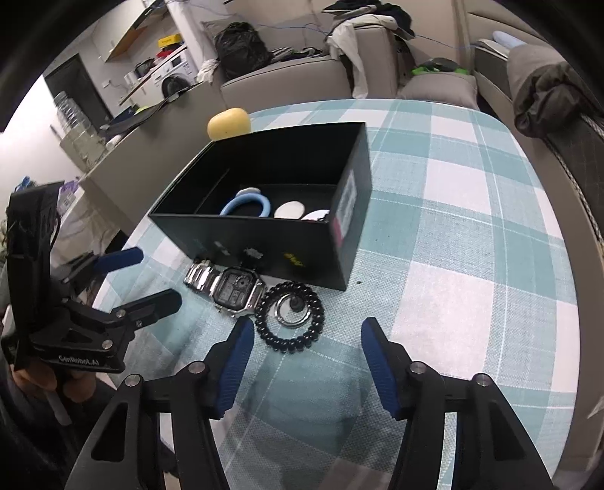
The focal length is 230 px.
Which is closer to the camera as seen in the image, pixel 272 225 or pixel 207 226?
pixel 272 225

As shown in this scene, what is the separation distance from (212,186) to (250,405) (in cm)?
22.2

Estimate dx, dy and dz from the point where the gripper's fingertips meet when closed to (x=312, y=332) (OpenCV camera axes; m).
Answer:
(0.001, 0.011, 0.020)

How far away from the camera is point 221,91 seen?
49.30 inches

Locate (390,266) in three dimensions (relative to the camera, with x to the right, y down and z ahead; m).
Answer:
(0.062, 0.004, 0.169)

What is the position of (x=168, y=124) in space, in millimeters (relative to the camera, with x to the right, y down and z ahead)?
(-296, -290, 364)

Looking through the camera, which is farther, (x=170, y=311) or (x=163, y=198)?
(x=163, y=198)

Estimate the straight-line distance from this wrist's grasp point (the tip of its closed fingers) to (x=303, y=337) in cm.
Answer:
2.4

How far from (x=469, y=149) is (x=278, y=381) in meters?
0.33

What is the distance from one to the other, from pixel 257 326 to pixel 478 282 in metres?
0.17

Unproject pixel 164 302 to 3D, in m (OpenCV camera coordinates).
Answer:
(-0.099, 0.029, 0.136)

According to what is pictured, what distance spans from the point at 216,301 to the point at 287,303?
56 millimetres

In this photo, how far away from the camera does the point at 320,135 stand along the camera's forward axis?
0.18 m

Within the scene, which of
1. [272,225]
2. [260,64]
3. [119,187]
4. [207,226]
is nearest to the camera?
[272,225]

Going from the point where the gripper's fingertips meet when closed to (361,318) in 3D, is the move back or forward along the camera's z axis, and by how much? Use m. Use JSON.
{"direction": "forward", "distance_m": 0.024}

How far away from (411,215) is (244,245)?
0.14 metres

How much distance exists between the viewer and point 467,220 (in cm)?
17.1

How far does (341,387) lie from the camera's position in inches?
5.15

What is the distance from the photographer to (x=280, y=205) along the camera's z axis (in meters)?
0.23

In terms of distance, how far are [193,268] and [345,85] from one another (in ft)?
4.25

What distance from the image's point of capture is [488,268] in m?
0.14

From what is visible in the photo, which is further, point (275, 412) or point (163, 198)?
point (163, 198)

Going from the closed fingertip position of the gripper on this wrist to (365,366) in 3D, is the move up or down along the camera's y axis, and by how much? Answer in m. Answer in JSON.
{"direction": "down", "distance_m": 0.030}

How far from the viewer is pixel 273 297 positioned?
0.570 ft

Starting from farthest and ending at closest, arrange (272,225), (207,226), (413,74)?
(413,74) > (207,226) > (272,225)

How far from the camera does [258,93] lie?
120.9cm

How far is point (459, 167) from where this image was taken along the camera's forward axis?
0.21 m
